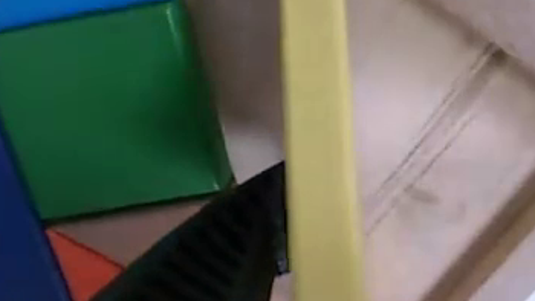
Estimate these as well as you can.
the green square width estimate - 37 millimeters.
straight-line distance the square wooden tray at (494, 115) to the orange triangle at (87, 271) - 83 millimeters.
